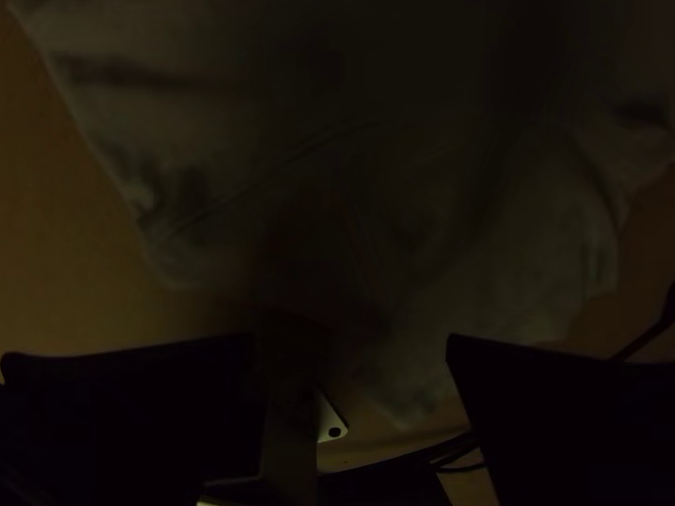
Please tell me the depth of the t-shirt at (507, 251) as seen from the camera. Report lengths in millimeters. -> ~139 mm
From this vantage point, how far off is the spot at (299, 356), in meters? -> ~0.150 m
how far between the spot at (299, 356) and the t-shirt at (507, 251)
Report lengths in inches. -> ~4.2 in
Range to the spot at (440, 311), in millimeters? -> ~150 mm
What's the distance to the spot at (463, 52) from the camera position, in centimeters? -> ~10.3 cm
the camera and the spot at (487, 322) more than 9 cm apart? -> yes
